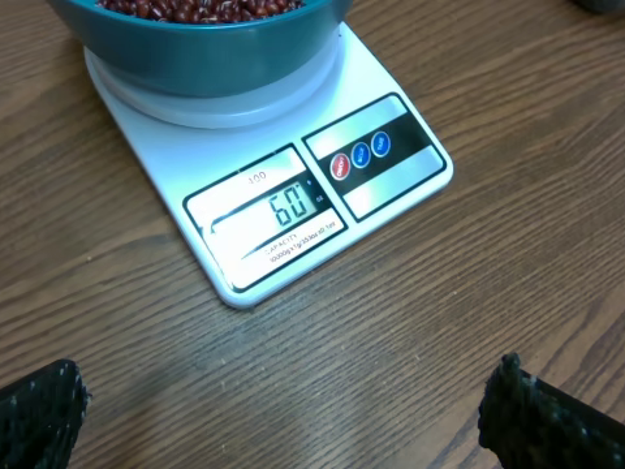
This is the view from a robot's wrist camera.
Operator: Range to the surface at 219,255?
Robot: 0.205 metres
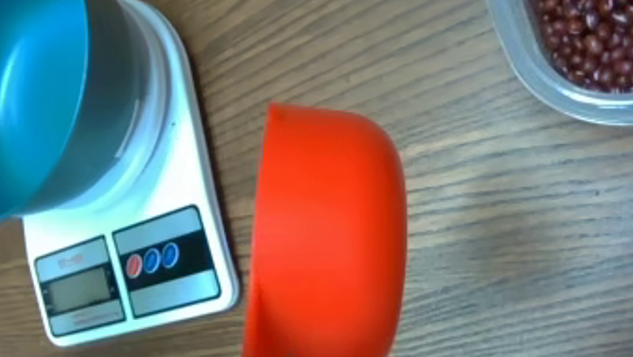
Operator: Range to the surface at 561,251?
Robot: 0.287 metres
